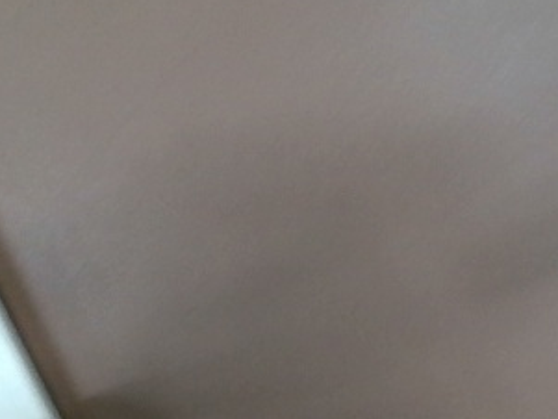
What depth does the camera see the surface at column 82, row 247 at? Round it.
~30 centimeters
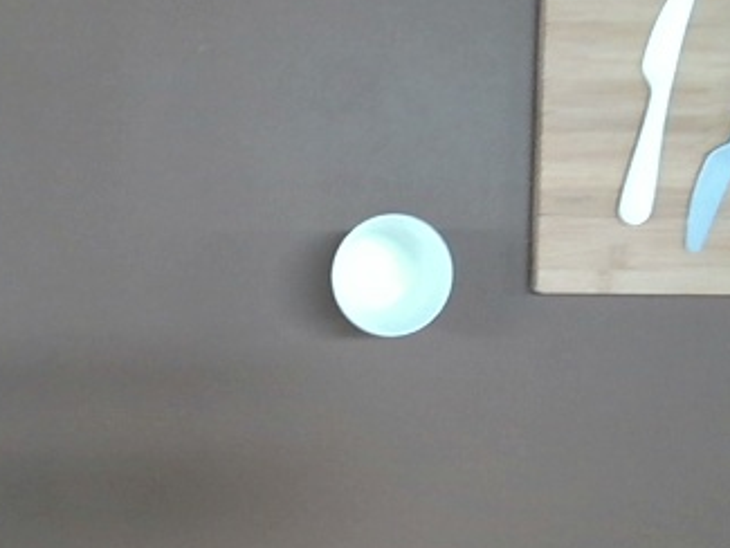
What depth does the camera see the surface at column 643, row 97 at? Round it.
~63 centimeters
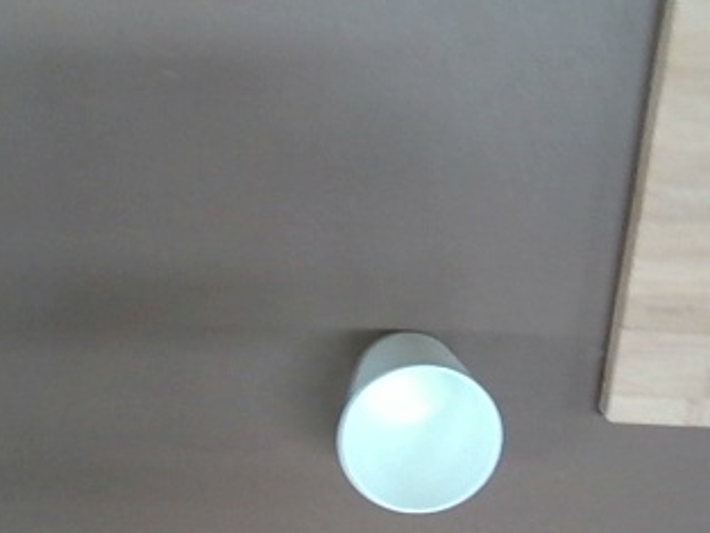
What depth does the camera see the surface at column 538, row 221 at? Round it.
~46 centimeters
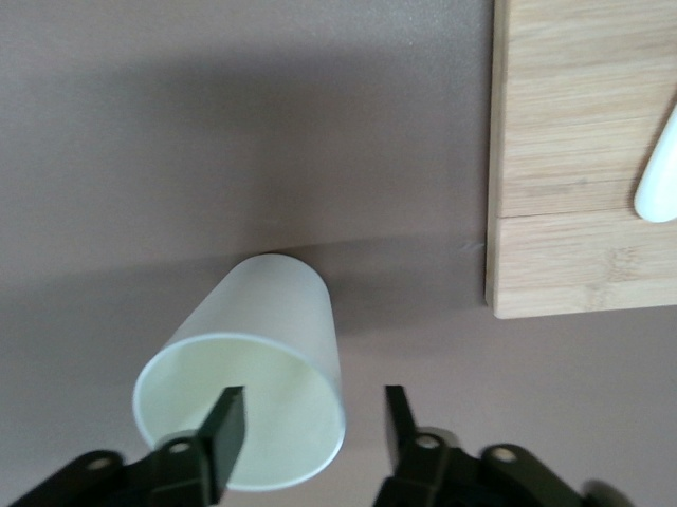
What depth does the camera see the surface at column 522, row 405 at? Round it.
~24 centimeters
